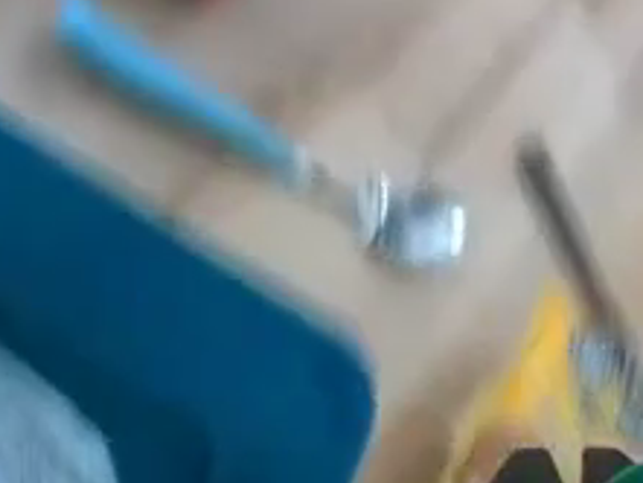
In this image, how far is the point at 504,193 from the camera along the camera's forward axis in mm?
394

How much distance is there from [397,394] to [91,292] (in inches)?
4.65

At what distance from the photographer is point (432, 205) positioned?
0.347 m

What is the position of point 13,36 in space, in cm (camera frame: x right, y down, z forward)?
(-8.8, -5.9, 30.1)

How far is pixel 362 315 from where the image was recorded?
13.14 inches

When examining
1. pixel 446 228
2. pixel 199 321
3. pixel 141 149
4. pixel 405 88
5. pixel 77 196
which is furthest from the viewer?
pixel 405 88

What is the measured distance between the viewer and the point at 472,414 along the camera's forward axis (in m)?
0.305

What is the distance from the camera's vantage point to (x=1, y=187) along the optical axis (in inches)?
9.25

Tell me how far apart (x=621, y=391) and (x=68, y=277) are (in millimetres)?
189

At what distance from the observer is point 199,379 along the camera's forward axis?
0.276m

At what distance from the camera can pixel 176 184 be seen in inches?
12.32

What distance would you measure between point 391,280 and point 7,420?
0.607ft

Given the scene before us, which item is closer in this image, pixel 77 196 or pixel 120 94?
pixel 77 196

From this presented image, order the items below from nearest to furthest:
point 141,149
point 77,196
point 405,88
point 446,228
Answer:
point 77,196 → point 141,149 → point 446,228 → point 405,88

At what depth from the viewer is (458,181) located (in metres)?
0.381

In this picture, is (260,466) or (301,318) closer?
(301,318)

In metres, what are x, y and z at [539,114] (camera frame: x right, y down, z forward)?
(0.099, -0.057, 0.423)

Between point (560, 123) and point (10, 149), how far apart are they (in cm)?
27.4

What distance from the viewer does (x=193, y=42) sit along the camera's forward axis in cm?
33.5

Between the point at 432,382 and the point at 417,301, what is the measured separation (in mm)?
31

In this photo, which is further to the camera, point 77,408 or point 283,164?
point 283,164

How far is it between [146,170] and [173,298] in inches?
2.77

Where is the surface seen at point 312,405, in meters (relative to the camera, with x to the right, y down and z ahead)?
(-0.002, 0.044, 0.255)
